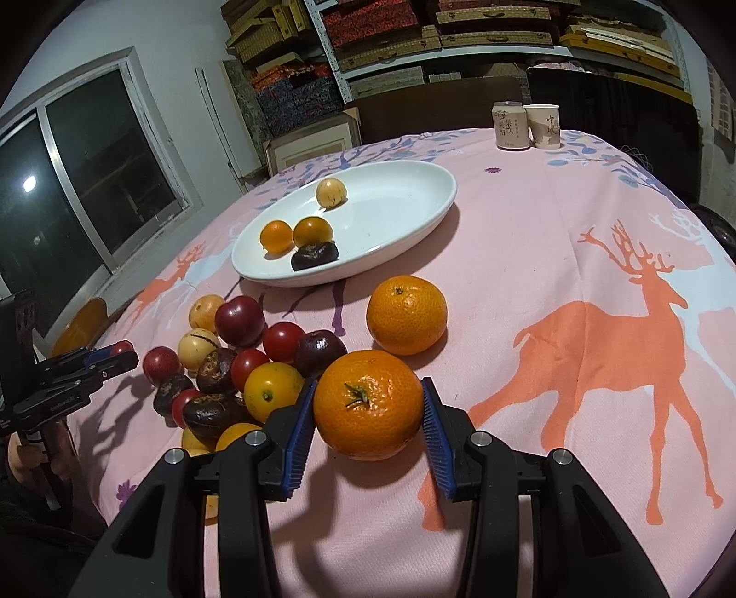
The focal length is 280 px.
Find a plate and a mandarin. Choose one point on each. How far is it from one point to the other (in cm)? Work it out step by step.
Plate: at (397, 202), depth ~ 31.4 cm
Mandarin: at (369, 397), depth ~ 9.3 cm
Gap in the image plane ~ 16.2 cm
Depth gap = 31.4 - 9.3 = 22.1 cm
Total distance = sqrt(gap in the image plane**2 + depth gap**2) = sqrt(16.2**2 + 22.1**2) = 27.4 cm
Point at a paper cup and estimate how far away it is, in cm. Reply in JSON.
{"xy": [543, 117], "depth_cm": 33.5}
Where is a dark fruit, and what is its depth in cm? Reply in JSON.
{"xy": [318, 347], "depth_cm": 16.2}
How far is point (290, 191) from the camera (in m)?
0.53
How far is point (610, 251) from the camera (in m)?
0.16
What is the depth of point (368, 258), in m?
0.20
